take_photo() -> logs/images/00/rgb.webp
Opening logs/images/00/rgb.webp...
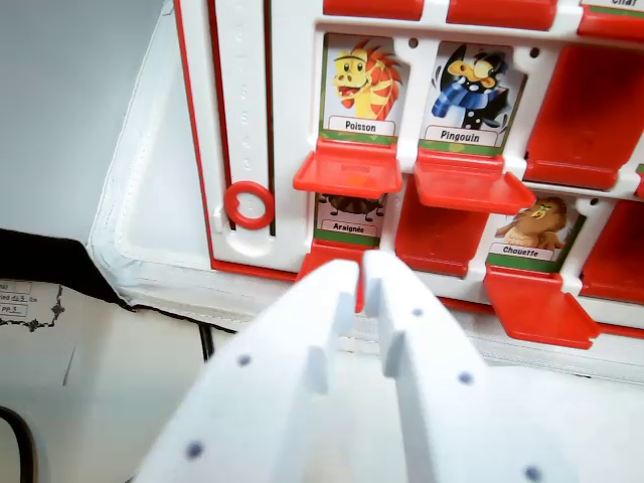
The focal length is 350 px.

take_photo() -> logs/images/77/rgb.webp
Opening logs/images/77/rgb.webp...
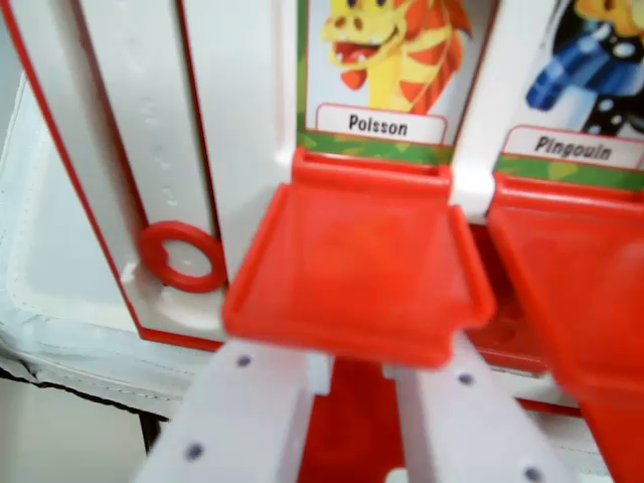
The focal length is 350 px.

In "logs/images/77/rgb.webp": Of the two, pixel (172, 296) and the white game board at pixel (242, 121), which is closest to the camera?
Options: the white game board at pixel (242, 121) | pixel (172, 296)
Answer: the white game board at pixel (242, 121)
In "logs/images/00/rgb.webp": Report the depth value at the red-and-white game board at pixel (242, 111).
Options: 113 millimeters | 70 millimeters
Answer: 113 millimeters
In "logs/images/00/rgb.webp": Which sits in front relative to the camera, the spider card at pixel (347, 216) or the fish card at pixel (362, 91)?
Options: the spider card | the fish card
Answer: the fish card
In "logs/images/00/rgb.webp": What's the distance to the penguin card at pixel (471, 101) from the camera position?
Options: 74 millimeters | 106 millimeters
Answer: 106 millimeters
